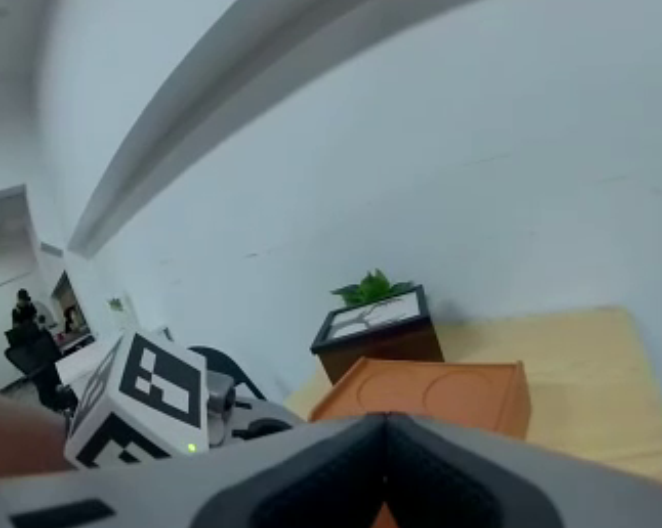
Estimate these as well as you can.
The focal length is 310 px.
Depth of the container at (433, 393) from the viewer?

13.6 in

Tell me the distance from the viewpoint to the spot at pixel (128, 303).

76.8 in

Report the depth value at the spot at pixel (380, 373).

17.1 in

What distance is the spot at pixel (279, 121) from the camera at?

28.6 in

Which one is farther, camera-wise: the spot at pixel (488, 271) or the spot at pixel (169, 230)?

The spot at pixel (169, 230)

